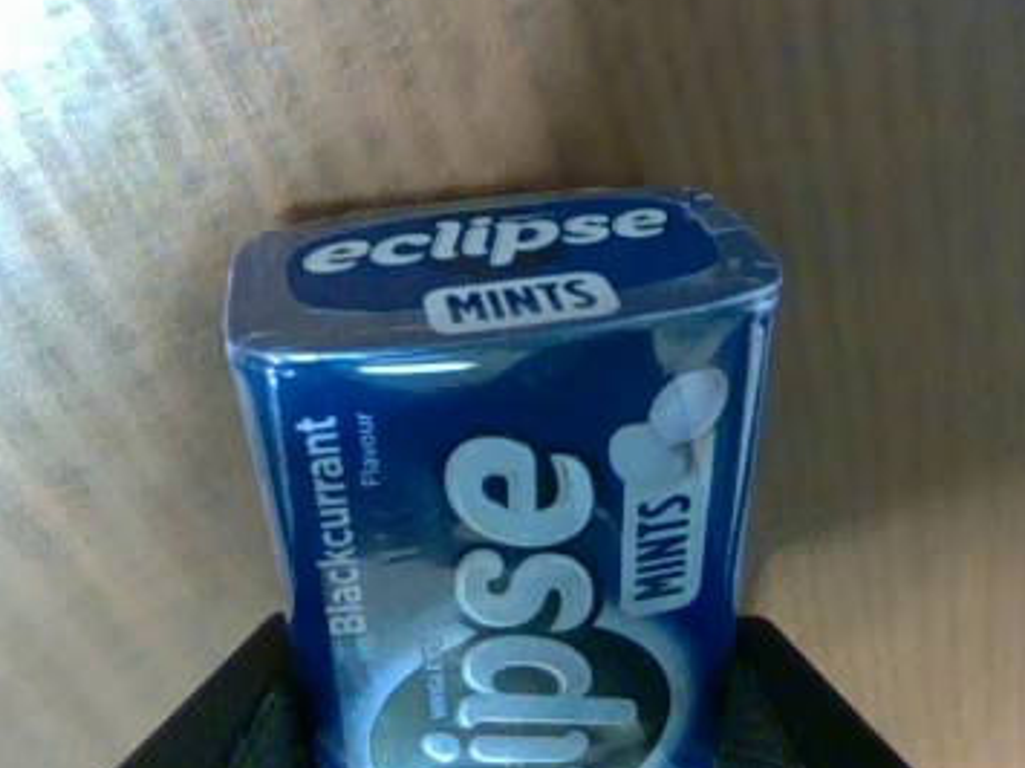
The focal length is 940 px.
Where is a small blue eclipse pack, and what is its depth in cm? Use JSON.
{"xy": [500, 350], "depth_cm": 6.4}
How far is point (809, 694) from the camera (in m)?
0.075
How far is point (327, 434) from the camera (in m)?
0.066
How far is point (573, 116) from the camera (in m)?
0.081
